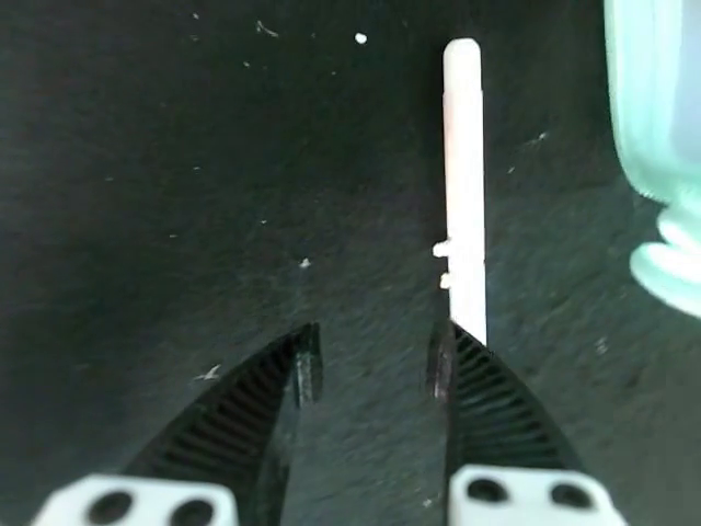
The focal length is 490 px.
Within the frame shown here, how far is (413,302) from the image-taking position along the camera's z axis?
0.617ft

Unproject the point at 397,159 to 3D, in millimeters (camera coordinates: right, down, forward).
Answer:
(12, -36, 172)

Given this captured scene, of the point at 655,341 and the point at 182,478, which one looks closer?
the point at 182,478

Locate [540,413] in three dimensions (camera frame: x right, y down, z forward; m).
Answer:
(0.035, 0.030, 0.098)

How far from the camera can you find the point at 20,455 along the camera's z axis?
0.558 feet

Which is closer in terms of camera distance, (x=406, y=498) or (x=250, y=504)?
(x=250, y=504)

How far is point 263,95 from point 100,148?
5.2 cm

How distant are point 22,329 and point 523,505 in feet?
0.522

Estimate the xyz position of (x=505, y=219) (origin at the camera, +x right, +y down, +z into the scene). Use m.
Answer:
(0.054, -0.016, 0.187)

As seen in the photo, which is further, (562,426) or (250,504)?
(562,426)

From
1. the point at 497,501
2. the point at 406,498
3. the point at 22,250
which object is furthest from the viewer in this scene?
the point at 406,498

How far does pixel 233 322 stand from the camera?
174 mm

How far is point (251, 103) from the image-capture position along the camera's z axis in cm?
15.6

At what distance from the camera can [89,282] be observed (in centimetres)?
16.0

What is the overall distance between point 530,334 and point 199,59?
0.159 m

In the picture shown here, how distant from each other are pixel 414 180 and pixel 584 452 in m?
0.154

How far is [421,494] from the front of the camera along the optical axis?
215mm

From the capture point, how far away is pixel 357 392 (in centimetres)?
19.4

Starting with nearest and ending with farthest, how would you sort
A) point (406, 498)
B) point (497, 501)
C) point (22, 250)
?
point (497, 501) → point (22, 250) → point (406, 498)

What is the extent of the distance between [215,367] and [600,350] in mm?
160

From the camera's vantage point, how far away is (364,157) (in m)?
0.169

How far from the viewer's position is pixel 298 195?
0.167 meters

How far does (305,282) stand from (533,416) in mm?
99
